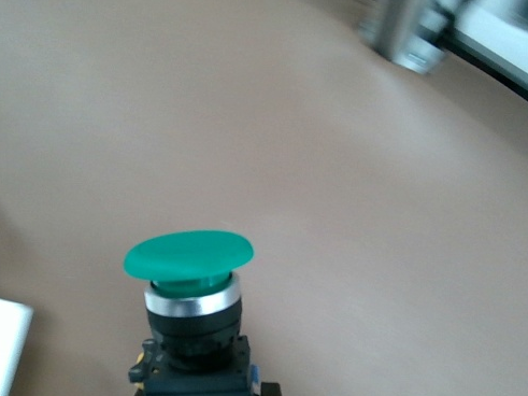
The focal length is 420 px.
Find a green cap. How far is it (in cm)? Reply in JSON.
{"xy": [188, 257], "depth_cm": 12.1}
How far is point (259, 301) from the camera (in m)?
0.386
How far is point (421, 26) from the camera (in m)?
0.370
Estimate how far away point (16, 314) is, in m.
0.375
